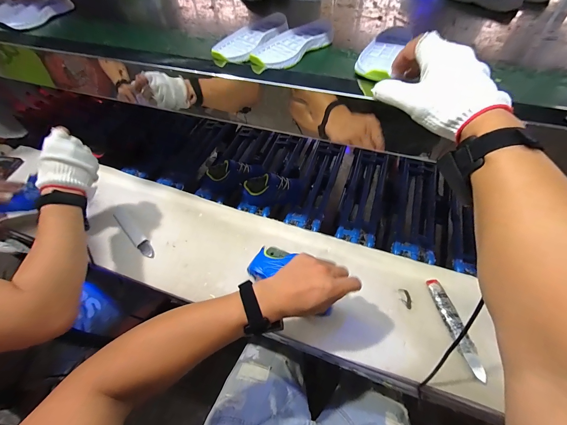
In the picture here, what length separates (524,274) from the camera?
0.695 feet

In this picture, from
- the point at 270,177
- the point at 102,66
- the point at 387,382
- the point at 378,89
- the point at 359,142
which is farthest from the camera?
the point at 102,66

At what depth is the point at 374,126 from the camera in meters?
0.610

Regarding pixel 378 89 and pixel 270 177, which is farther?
pixel 270 177

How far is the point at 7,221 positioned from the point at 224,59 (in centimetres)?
67.1

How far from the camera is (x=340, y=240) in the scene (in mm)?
584

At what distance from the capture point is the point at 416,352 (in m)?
0.448

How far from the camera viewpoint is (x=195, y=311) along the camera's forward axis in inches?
13.59

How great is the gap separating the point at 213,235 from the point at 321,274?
0.315 m

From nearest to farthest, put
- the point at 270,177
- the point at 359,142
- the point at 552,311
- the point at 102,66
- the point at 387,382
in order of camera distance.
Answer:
the point at 552,311 → the point at 387,382 → the point at 359,142 → the point at 270,177 → the point at 102,66

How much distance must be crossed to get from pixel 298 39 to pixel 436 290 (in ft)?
1.780

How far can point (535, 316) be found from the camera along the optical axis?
0.651ft

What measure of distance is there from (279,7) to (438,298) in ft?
2.566

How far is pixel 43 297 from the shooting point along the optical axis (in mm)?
372

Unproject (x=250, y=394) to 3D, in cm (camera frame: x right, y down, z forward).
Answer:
(-6.8, 37.5, 54.1)

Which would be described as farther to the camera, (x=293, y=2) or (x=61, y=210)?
(x=293, y=2)

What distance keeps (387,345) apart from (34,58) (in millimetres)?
1192

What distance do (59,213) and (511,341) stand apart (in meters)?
0.575

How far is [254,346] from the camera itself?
67.3cm

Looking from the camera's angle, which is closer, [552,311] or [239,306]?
[552,311]

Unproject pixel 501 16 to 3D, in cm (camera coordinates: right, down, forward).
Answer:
(49.0, -44.2, 59.9)

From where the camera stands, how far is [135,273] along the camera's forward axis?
1.744 feet

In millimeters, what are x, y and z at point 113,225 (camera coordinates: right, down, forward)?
(-407, 31, 620)
